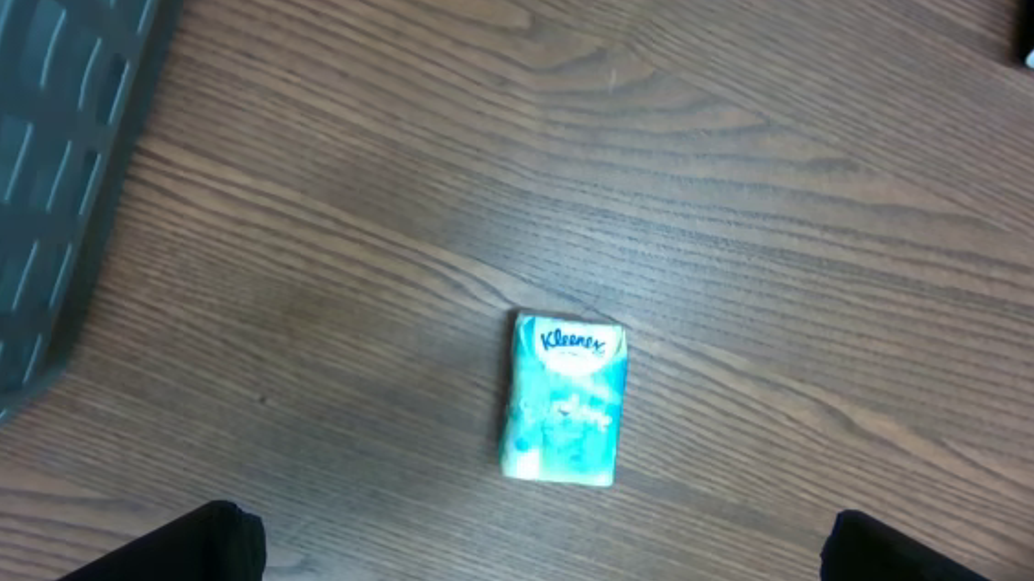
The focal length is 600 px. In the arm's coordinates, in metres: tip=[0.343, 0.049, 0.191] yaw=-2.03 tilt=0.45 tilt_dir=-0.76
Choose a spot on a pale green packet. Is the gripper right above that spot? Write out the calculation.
Pale green packet: at (561, 431)
Going straight down, the gripper lands at: (478, 383)
Gap right in the image ≈ 0.036 m
Gap up in the image ≈ -0.018 m
Image right, in the arm's axes = (cos(yaw), sin(yaw)) = (cos(-2.03), sin(-2.03)) = (-0.443, -0.896)
Image up, in the arm's axes = (-sin(yaw), cos(yaw)) = (0.896, -0.443)
Move = gap right × image right + gap up × image up = 0.036 × (-0.443, -0.896) + (-0.018) × (0.896, -0.443) = (-0.032, -0.024) m
New position = tip + move = (0.343, 0.049) + (-0.032, -0.024) = (0.311, 0.025) m
Length of the move = √((-0.032)² + (-0.024)²) = 0.040 m
Lined up (within 0.02 m)? 0.040 ≥ 0.02, so no
